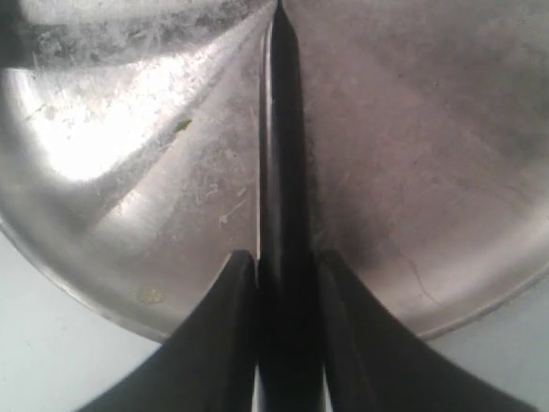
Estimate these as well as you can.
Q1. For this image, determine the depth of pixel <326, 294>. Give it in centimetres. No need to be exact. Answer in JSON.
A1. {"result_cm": 10}

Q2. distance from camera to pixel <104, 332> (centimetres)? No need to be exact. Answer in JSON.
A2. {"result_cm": 17}

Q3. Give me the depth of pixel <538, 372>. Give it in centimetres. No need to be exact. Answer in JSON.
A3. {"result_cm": 15}

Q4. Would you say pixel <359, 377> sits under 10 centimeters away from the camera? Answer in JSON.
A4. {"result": true}

